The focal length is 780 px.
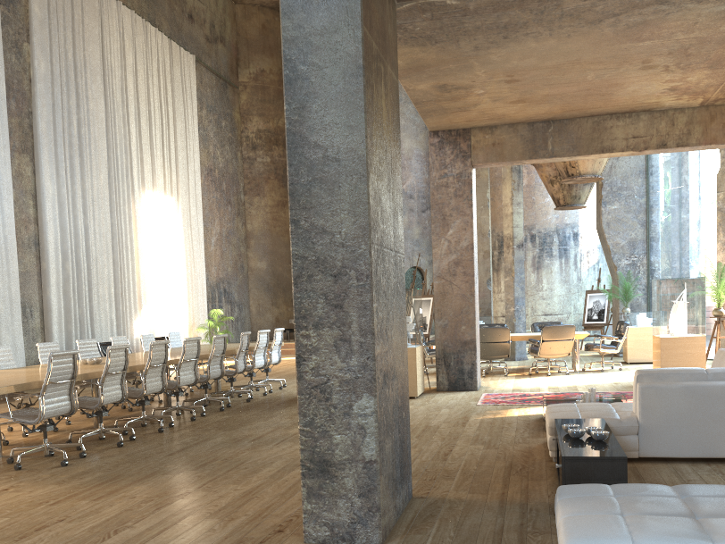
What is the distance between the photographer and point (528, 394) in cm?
1089

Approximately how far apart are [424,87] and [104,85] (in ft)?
36.1

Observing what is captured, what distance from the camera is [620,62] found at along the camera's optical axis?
900 cm

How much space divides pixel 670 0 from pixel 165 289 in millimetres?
15498

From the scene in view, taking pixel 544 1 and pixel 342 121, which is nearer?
pixel 342 121

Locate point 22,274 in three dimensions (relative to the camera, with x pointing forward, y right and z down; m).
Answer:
(14.88, -6.46, 0.05)

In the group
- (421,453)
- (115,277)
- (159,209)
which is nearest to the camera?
(421,453)

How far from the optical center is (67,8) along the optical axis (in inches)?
665

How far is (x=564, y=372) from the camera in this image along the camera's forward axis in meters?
14.1

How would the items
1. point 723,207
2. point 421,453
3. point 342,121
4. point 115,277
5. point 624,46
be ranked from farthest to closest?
point 115,277
point 723,207
point 624,46
point 421,453
point 342,121

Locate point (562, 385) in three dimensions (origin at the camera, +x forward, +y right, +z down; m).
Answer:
(11.98, 3.06, 1.74)

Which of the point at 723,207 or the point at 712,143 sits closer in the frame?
the point at 712,143

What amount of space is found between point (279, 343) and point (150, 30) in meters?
11.0

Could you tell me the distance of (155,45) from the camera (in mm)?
20876

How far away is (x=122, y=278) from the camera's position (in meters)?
18.1

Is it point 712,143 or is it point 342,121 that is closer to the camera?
point 342,121

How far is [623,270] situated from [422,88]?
31.2 ft

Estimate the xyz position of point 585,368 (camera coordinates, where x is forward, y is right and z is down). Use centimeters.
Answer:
(1484, 421, 183)

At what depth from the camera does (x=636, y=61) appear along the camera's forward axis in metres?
8.96

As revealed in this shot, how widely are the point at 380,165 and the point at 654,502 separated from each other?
2318 millimetres

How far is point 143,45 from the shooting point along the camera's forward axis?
20.2 meters

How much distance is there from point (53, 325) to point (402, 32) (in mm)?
10579

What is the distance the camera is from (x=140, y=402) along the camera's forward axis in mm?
8744
